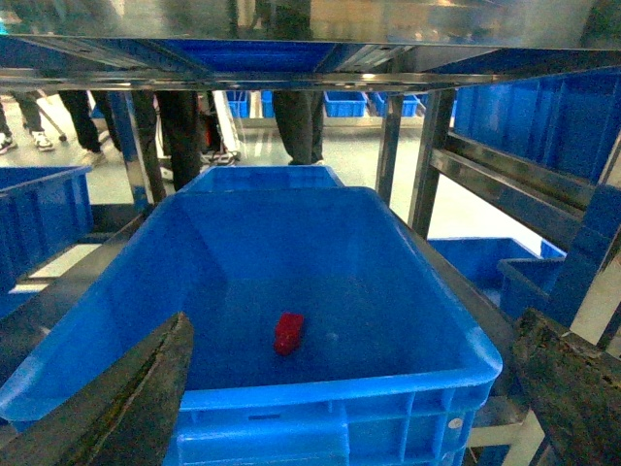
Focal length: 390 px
Depth of the spot at column 248, row 353 from the viewer?
[a] 13.5 inches
[b] 20.7 inches
[c] 31.7 inches
[d] 8.8 inches
-> b
How far does the camera sit from the spot at column 588, row 224?
[a] 13.7 inches
[b] 42.8 inches
[c] 24.2 inches
[d] 75.8 inches
-> a
What's the depth to the spot at column 233, row 434?
[a] 9.2 inches
[b] 4.4 inches
-> a
whether the spot at column 87, row 232 is farther from the viewer than the spot at column 265, row 365
[a] Yes
[b] No
-> a
Let me know whether the spot at column 81, row 412 is farther from the camera than 4.7 inches.
[a] No
[b] Yes
-> a
How far is the spot at column 442, row 381 from where the picture was taken?
[a] 15.2 inches
[b] 23.9 inches
[c] 9.6 inches
-> c
